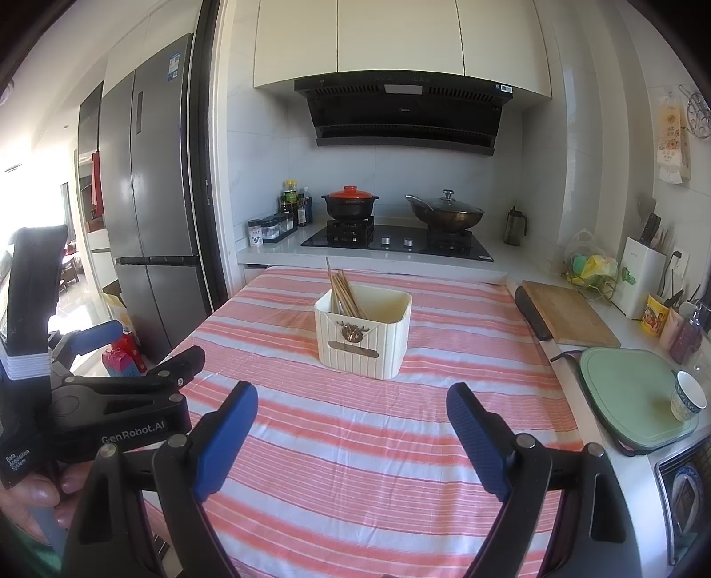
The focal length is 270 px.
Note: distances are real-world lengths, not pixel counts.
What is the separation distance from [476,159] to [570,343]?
3.604ft

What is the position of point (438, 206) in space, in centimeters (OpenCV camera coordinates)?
(34.2, -39.0, 97.0)

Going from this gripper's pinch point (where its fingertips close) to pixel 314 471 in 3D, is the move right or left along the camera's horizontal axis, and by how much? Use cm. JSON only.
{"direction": "left", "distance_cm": 5.2}

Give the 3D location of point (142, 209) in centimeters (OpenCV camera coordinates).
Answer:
(-99.3, -46.9, 96.1)

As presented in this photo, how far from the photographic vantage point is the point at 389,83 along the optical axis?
0.793 meters

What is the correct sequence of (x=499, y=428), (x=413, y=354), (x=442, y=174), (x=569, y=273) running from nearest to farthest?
(x=499, y=428), (x=413, y=354), (x=569, y=273), (x=442, y=174)

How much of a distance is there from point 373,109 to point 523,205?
0.859 meters

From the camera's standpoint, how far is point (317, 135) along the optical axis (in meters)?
1.165

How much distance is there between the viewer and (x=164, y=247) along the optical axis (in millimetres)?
1030

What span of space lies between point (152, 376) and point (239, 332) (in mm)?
532

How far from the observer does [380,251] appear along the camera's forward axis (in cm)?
98.0

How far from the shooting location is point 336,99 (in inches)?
38.16

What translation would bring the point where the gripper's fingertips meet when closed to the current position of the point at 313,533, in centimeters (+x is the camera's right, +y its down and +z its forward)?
(-4.6, 23.6, 11.4)

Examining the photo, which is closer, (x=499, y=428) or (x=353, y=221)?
(x=499, y=428)

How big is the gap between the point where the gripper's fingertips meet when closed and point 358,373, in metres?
0.386

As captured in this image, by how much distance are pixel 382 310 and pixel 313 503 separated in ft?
1.250

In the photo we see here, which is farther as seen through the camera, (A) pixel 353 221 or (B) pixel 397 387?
(A) pixel 353 221

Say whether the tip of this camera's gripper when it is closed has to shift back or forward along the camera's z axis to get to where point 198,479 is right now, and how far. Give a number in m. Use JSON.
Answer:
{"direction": "back", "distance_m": 0.067}

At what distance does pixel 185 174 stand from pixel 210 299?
549 millimetres

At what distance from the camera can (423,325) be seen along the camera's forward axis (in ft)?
2.116

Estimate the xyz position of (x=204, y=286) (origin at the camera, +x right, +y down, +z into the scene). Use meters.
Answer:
(-0.635, -0.089, 1.065)

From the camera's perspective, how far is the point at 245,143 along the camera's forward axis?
0.922m

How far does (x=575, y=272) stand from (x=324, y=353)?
0.891m

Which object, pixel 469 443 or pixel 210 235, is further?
pixel 210 235

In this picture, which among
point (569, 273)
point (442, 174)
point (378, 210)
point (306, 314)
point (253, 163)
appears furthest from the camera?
point (378, 210)

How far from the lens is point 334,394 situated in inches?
18.23

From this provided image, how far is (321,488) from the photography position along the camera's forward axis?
0.997 ft
